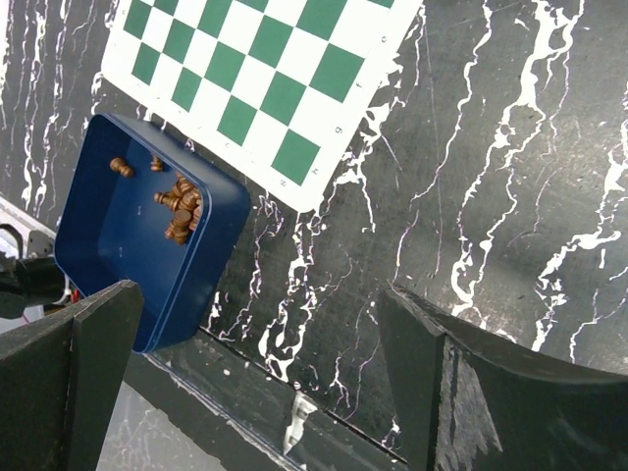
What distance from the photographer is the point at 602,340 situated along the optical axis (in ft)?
0.877

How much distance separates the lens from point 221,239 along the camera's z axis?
37.6 centimetres

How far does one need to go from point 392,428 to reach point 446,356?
0.274 meters

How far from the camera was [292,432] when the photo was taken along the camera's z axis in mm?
380

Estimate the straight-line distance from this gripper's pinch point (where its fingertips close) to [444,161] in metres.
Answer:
0.206

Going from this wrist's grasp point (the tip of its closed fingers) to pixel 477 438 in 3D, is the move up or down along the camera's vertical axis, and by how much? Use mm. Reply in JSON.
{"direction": "down", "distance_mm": 18}

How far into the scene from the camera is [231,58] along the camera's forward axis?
39.1cm

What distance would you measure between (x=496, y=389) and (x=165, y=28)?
0.469 metres

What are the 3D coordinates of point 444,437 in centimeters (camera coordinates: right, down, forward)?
(2.8, 4.3, 9.3)

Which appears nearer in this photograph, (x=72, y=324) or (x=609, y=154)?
(x=72, y=324)

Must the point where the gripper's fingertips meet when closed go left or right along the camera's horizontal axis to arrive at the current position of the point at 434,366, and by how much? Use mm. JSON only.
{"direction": "right", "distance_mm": 48}

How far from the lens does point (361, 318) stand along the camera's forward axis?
0.342 metres

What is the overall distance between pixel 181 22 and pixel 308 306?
0.310 meters

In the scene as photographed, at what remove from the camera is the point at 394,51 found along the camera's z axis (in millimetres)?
318

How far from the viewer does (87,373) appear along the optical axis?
0.340 ft

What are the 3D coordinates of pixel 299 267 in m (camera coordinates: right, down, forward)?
(-0.013, 0.028, 0.368)

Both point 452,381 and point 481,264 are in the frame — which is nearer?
point 452,381

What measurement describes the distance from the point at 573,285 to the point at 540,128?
9.9 cm

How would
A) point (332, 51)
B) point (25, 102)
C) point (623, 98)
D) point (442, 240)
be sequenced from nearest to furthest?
point (623, 98), point (442, 240), point (332, 51), point (25, 102)

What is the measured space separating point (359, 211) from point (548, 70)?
0.151 m

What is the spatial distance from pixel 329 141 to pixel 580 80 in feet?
0.551

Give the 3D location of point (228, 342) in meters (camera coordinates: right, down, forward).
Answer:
(-0.085, 0.105, 0.410)

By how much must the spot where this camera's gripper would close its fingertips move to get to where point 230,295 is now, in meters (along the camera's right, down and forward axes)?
(-0.061, 0.039, 0.259)

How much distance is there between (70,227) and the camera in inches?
18.01

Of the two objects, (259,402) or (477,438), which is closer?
(477,438)

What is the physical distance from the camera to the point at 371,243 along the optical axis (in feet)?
1.099

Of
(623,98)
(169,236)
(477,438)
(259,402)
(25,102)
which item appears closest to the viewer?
(477,438)
